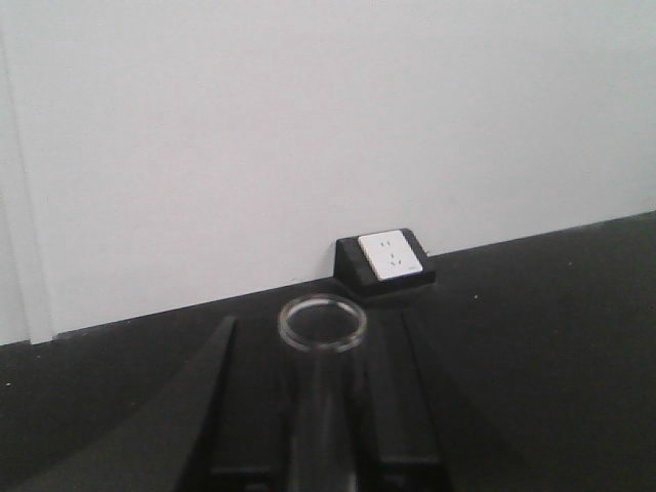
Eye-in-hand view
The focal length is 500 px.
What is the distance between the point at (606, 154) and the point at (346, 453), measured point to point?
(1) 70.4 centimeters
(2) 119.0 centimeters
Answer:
(2) 119.0 centimeters
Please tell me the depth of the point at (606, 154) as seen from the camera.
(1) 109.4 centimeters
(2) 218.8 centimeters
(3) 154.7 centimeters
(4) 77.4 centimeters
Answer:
(1) 109.4 centimeters
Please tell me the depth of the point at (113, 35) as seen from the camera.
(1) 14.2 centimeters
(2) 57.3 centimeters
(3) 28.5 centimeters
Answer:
(2) 57.3 centimeters
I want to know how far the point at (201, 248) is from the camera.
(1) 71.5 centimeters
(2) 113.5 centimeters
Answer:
(1) 71.5 centimeters
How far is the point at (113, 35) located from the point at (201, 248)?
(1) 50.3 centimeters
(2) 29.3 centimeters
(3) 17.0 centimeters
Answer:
(2) 29.3 centimeters
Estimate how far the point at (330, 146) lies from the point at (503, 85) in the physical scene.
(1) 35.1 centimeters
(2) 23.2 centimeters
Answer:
(1) 35.1 centimeters
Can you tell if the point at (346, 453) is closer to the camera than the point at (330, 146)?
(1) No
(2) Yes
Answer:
(2) Yes
